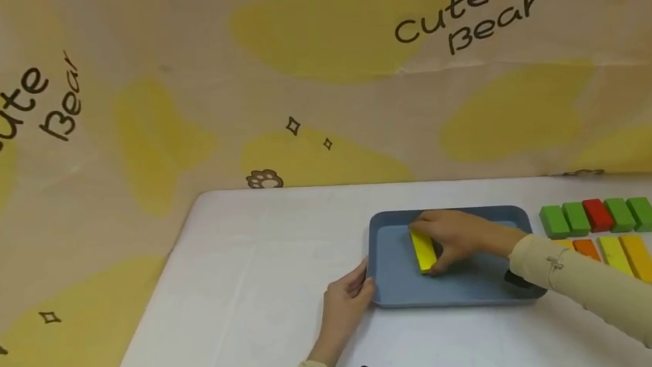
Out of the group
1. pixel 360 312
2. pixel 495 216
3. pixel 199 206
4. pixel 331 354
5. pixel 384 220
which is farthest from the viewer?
pixel 199 206

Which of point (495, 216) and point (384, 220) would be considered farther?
point (384, 220)

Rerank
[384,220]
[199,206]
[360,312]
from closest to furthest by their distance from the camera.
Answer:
[360,312]
[384,220]
[199,206]

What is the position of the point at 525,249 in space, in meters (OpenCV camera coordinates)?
(0.247, 0.091, 0.418)

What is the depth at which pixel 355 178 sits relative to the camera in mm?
752

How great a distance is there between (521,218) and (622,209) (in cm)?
18.1

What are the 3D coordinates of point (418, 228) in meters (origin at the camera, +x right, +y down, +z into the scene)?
(0.147, 0.079, 0.568)

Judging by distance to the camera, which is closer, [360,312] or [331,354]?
[331,354]

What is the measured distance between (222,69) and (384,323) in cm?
48.3

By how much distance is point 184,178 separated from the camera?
76.4 centimetres

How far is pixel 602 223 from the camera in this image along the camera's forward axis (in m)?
0.55

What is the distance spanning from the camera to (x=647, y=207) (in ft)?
1.77

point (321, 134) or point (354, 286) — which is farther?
point (321, 134)

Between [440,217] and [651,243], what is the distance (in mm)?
364

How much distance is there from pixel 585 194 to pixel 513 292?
0.805ft

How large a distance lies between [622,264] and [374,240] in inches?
15.89

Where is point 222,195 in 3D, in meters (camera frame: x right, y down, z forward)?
(-0.212, 0.029, 0.813)

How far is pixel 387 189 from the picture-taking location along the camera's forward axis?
0.73 m

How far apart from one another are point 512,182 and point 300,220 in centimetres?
41.9

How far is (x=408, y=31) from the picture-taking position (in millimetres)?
486

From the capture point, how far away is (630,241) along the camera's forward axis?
519 mm

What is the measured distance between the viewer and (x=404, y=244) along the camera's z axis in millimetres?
621

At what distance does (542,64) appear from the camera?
48.9cm
